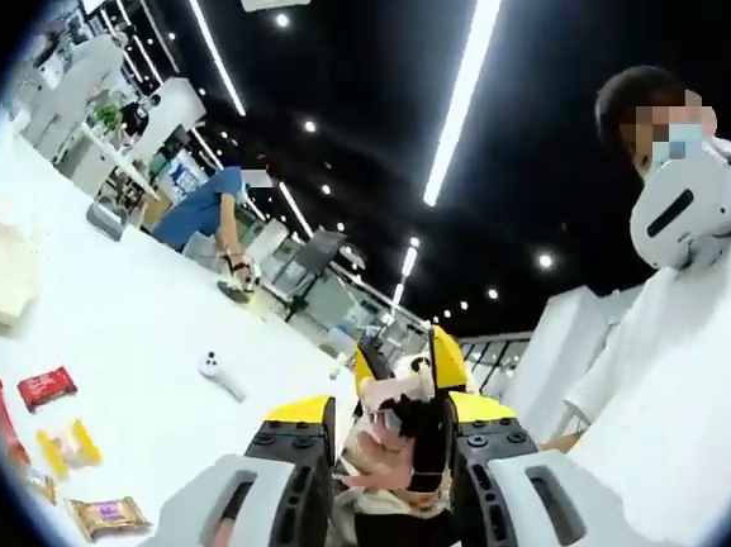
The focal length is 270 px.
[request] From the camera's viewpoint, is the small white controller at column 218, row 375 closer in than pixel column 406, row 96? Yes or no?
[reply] yes
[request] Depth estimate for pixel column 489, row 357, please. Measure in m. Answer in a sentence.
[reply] Along the camera's viewing axis, pixel column 489, row 357 is 4.478 m out.
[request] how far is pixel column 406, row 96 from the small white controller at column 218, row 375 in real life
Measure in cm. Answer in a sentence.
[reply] The vector from the small white controller at column 218, row 375 to pixel column 406, row 96 has a length of 265.1 cm.
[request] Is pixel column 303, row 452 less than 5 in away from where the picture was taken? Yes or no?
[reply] yes
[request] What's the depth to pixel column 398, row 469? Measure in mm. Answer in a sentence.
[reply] Relative to the camera, pixel column 398, row 469 sits at a depth of 194 mm.
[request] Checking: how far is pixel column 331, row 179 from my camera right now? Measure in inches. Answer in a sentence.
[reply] Relative to the camera, pixel column 331, row 179 sits at a depth of 170.0 in.
